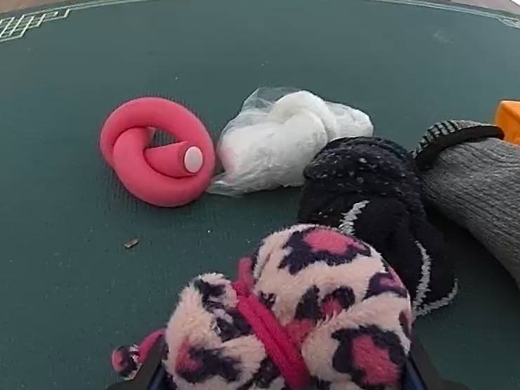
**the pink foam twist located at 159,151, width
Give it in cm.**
around 4.8 centimetres

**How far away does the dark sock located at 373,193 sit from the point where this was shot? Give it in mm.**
around 161 millimetres

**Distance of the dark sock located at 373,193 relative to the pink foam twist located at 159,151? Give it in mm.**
around 98 millimetres

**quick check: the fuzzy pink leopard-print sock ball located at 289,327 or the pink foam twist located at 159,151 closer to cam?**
the fuzzy pink leopard-print sock ball

